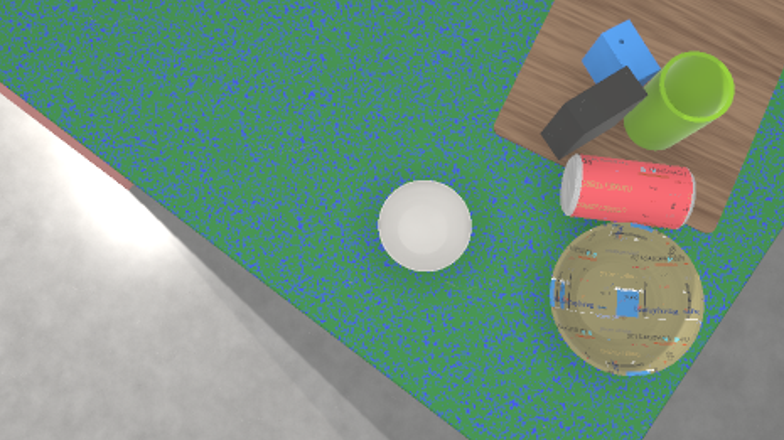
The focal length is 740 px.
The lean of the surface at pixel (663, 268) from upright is 48 deg.
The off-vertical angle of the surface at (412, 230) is 90 deg.
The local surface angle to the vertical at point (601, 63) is 0 deg.
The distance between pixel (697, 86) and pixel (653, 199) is 136 millimeters.
